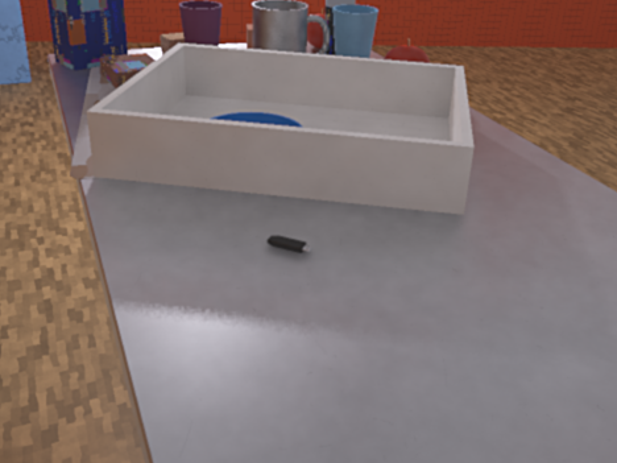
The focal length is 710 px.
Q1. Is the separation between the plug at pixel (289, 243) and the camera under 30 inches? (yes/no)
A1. yes

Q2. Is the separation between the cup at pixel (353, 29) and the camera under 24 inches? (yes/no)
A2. no

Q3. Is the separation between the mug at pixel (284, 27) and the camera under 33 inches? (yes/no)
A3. no

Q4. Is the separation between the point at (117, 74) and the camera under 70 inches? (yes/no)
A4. yes

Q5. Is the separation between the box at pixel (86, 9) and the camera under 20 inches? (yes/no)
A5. no

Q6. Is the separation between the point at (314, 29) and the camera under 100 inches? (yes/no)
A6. yes

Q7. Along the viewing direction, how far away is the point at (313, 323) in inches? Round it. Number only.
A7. 22

